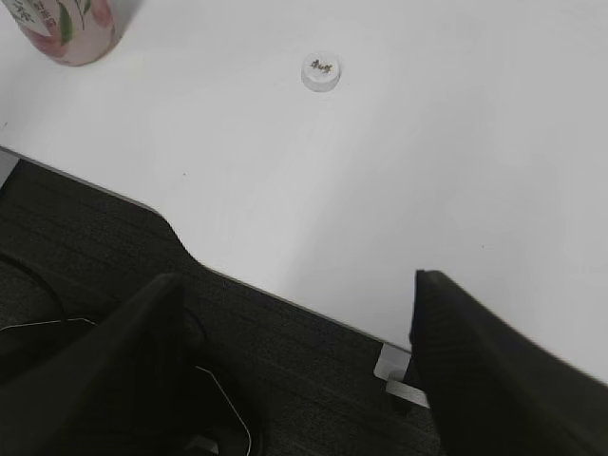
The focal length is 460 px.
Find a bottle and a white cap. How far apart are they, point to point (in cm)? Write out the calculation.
Bottle: pixel (70, 30), depth: about 32.8 cm
White cap: pixel (321, 66), depth: about 35.1 cm
Difference across the image: about 17.7 cm
Depth difference = 35.1 - 32.8 = 2.3 cm
Straight-line distance = sqrt(difference across the image^2 + depth difference^2) = sqrt(17.7^2 + 2.3^2) = 17.8 cm
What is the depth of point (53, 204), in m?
1.043
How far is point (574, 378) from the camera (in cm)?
7.4
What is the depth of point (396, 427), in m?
0.917
